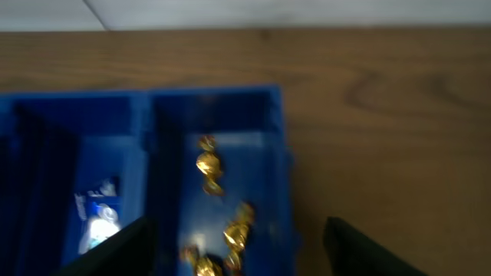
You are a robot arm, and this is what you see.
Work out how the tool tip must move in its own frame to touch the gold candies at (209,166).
3.6 centimeters left, 6.0 centimeters down, 12.2 centimeters forward
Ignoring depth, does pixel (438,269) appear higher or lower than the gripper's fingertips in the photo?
lower
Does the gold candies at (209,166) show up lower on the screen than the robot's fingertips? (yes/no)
no
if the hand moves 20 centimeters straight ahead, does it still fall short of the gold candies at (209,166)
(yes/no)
no
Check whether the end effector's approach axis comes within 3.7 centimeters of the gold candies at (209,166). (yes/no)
no
